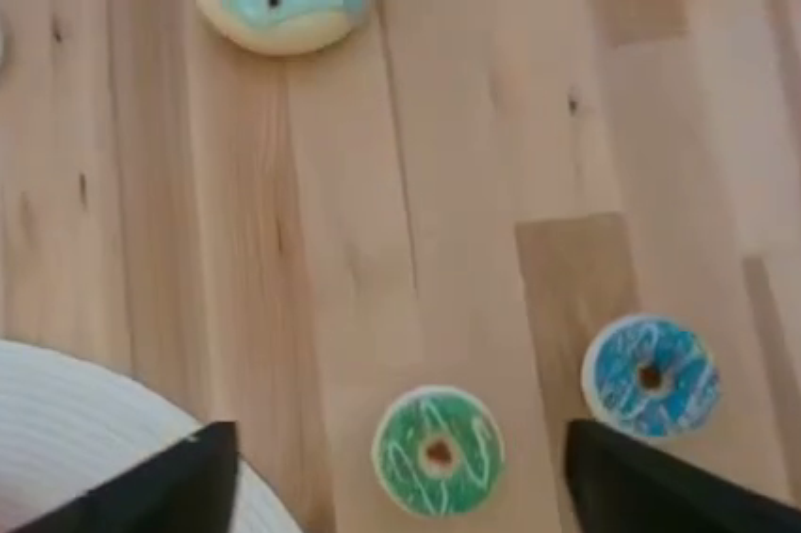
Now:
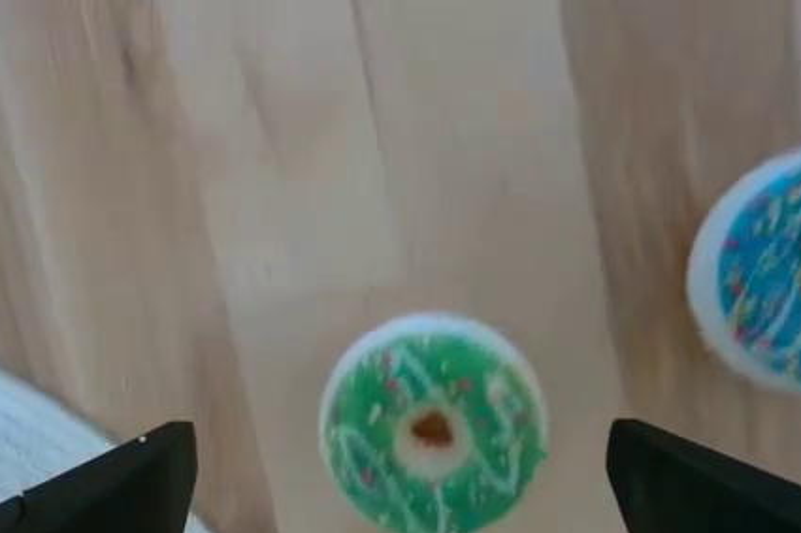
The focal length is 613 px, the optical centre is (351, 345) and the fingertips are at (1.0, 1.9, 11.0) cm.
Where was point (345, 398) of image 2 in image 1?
[393, 425]
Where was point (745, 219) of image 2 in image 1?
[605, 346]
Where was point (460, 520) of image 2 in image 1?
[455, 503]
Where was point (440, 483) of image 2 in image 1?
[443, 479]
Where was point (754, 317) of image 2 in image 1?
[611, 395]
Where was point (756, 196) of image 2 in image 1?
[611, 336]
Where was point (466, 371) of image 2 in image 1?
[461, 413]
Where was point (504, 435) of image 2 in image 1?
[481, 452]
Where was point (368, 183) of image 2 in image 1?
[409, 312]
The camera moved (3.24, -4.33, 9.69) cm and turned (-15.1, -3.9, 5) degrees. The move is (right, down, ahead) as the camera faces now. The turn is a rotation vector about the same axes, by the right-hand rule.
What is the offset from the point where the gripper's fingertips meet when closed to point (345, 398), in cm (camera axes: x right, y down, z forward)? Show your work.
In image 1: (393, 425)
Lens distortion: small
Without the rotation = (393, 425) rotated by (15.1, 3.9, -5) degrees = (435, 257)
Parallax in y = 257 - 398 = -141 px
Pixels from centre = 257 - 345 = -88 px
Depth = (focal length * move down - pixels from centre * move ahead) / parallax = (613 * (-4.33) - (-88) * 9.69) / (-141) = (-2654.29 - (-852.72)) / (-141) = -1801.57 / (-141) = 12.8 cm
Right of the camera = (x - centre x) * depth / focal length = (345 - 351) * 12.8 / 613 = -0.1 cm
Down from the camera = (y - centre y) * depth / focal length = (398 - 345) * 12.8 / 613 = 1.1 cm
Offset = (right, down, depth) - fingertips = (-0.1, 1.1, 12.8) - (1.0, 1.9, 11.0) = (-1.1, -0.8, 1.8) cm
If I closed now, would that point be between the fingertips? no
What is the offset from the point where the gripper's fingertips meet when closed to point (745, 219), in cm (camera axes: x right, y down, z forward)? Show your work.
In image 1: (605, 346)
Lens distortion: small
Without the rotation = (605, 346) rotated by (15.1, 3.9, -5) degrees = (659, 152)
Parallax in x = 659 - 745 = -86 px
Pixels from centre = 659 - 351 = 308 px
Depth = (focal length * move right - pixels from centre * move ahead) / parallax = (613 * 3.24 - 308 * 9.69) / (-86) = (1986.12 - 2984.52) / (-86) = -998.4 / (-86) = 11.6 cm
Right of the camera = (x - centre x) * depth / focal length = (745 - 351) * 11.6 / 613 = 7.5 cm
Down from the camera = (y - centre y) * depth / focal length = (219 - 345) * 11.6 / 613 = -2.4 cm
Offset = (right, down, depth) - fingertips = (7.5, -2.4, 11.6) - (1.0, 1.9, 11.0) = (6.5, -4.3, 0.6) cm
If I closed now, would that point be between the fingertips? no
